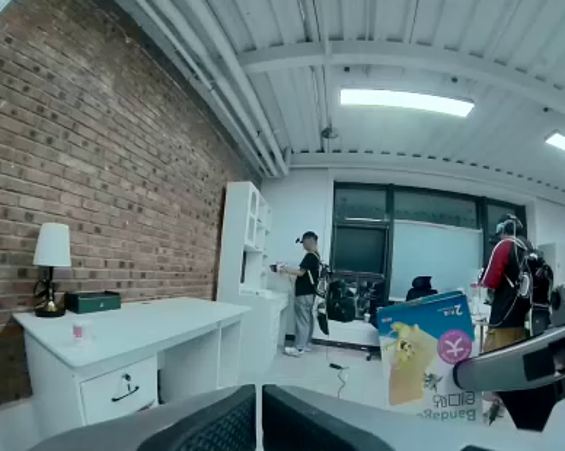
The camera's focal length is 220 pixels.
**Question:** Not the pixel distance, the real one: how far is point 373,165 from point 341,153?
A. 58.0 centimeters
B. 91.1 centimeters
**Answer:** A. 58.0 centimeters

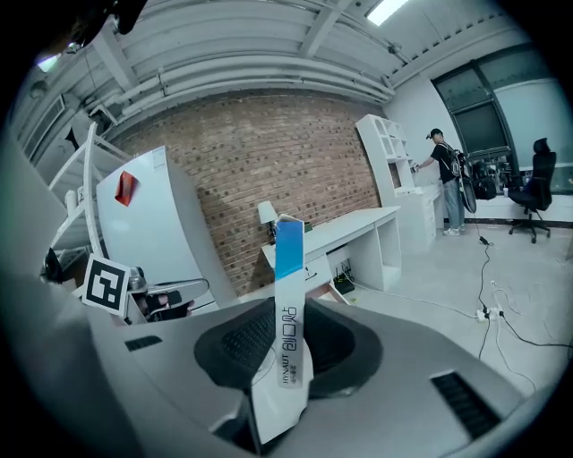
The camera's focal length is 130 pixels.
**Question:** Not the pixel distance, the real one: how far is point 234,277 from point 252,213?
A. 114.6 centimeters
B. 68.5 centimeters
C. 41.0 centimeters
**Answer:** B. 68.5 centimeters

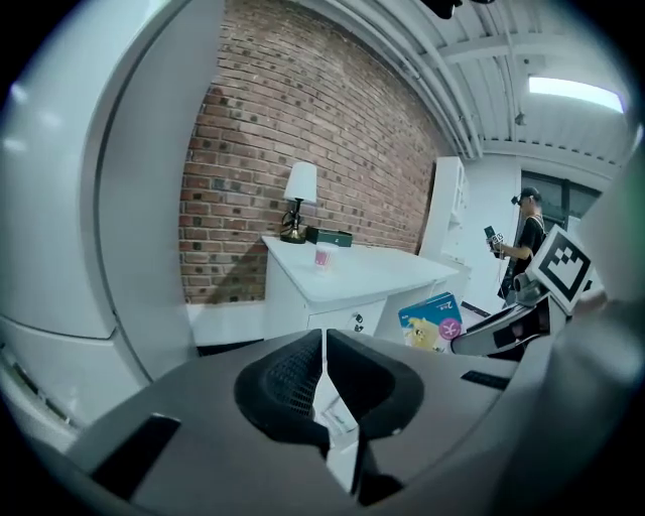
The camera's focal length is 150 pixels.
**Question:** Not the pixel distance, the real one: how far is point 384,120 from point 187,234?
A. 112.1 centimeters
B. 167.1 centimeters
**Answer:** B. 167.1 centimeters

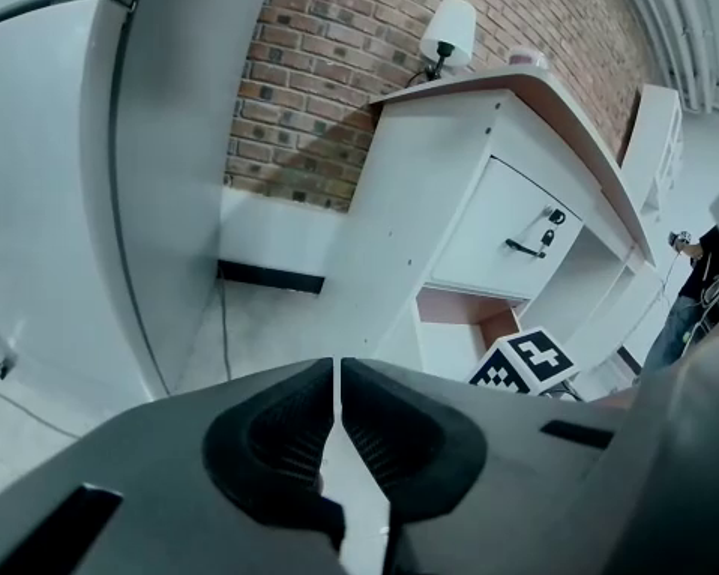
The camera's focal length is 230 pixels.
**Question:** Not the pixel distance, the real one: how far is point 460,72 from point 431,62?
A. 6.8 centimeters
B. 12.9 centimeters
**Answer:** B. 12.9 centimeters

